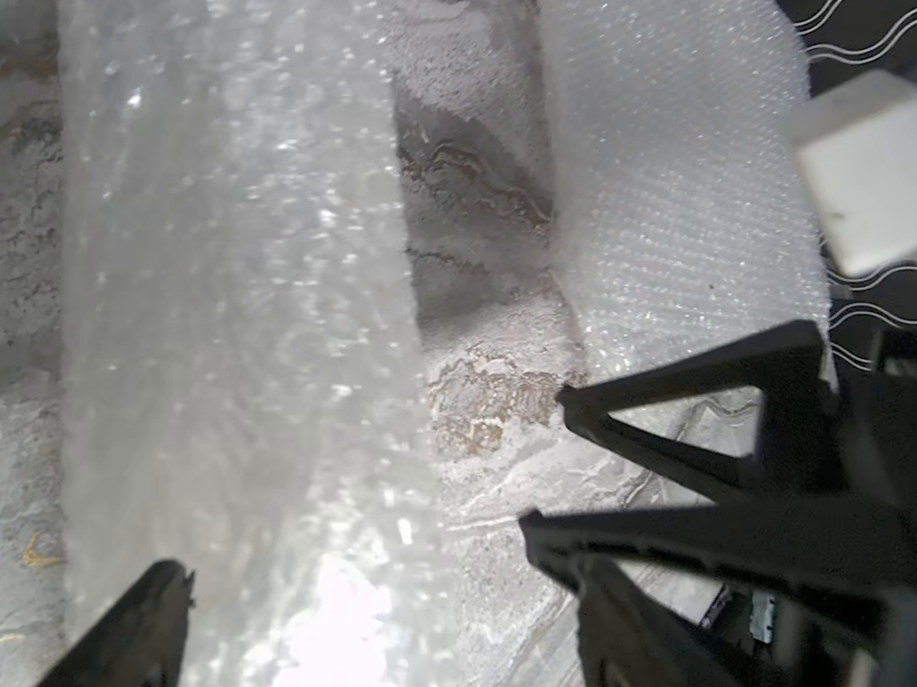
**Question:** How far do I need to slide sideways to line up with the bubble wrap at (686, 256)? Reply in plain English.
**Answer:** Relative to the jaws, the side-to-side position of the bubble wrap at (686, 256) is 205 millimeters right.

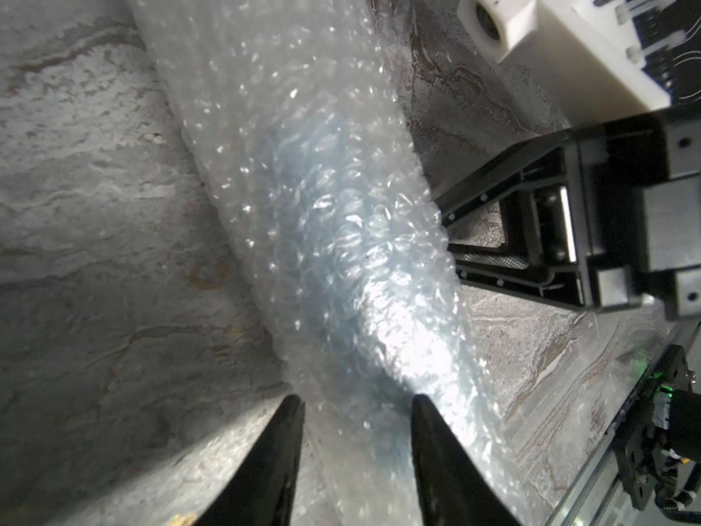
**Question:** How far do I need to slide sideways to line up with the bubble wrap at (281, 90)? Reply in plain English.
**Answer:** Relative to the jaws, the side-to-side position of the bubble wrap at (281, 90) is 23 millimeters left.

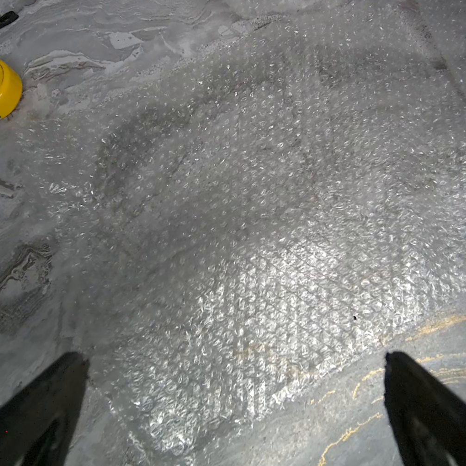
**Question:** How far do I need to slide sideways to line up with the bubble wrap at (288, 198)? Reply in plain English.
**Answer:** Relative to the jaws, the side-to-side position of the bubble wrap at (288, 198) is 47 millimeters right.

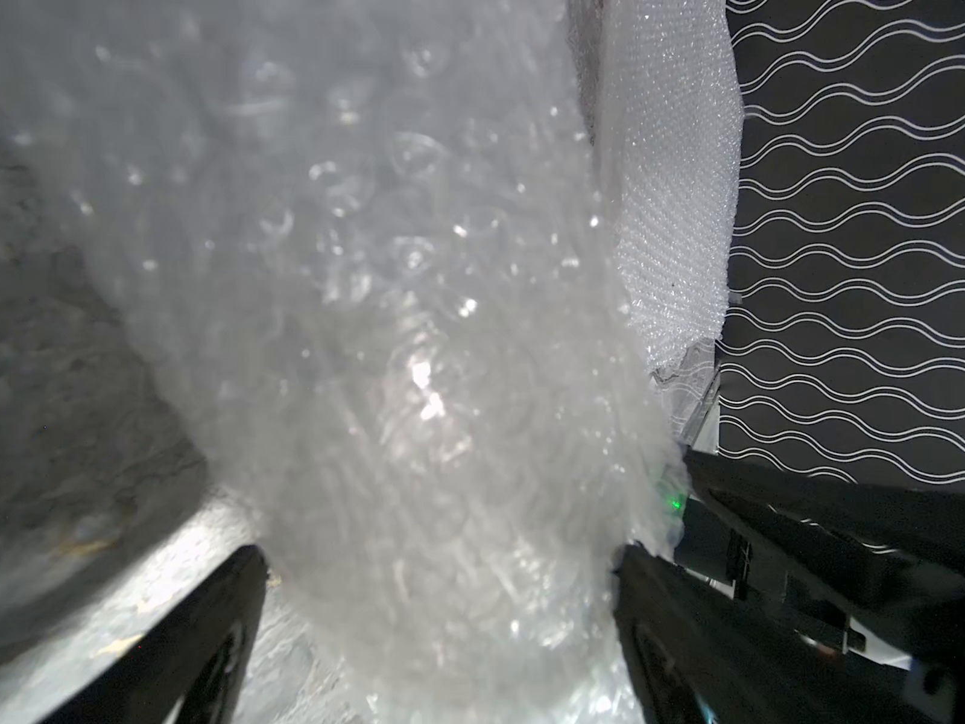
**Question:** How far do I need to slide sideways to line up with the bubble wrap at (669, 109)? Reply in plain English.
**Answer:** Relative to the jaws, the side-to-side position of the bubble wrap at (669, 109) is 170 millimeters right.

